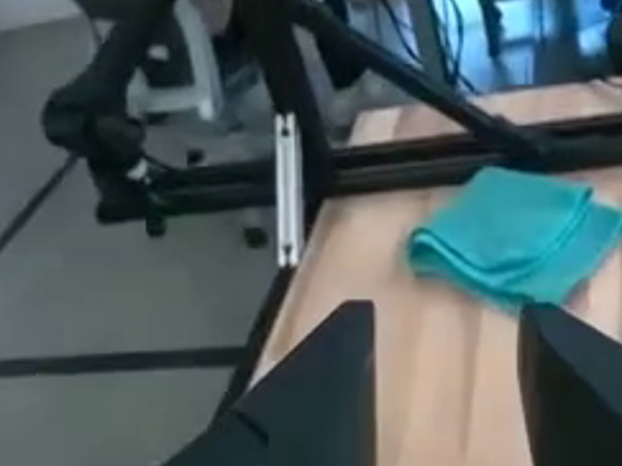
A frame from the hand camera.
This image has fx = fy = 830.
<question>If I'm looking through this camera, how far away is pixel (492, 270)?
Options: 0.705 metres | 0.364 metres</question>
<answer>0.705 metres</answer>
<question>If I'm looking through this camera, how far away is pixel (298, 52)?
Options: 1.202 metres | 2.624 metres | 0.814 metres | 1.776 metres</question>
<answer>0.814 metres</answer>
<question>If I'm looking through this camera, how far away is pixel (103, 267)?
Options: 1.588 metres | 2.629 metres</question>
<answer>2.629 metres</answer>
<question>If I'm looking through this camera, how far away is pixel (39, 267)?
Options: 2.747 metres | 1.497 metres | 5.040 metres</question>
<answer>2.747 metres</answer>
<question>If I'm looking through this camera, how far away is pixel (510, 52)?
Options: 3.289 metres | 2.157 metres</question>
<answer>2.157 metres</answer>
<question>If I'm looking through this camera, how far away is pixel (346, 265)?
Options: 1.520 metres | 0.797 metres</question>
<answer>0.797 metres</answer>
